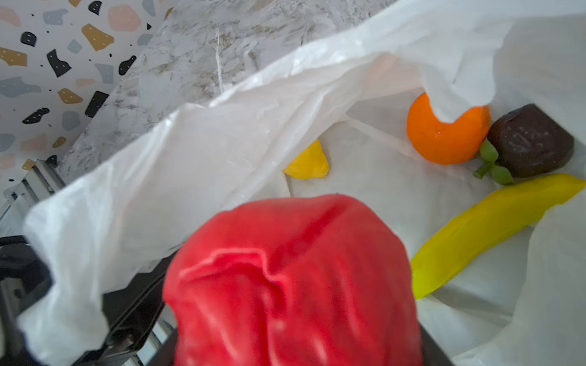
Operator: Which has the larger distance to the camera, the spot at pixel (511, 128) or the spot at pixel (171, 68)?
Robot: spot at pixel (171, 68)
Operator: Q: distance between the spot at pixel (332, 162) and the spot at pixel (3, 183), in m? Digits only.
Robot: 0.632
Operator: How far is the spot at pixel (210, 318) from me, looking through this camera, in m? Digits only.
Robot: 0.067
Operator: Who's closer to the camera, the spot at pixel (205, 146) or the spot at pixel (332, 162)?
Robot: spot at pixel (205, 146)
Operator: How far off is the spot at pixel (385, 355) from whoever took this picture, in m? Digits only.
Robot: 0.065
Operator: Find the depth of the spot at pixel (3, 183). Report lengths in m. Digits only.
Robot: 0.550
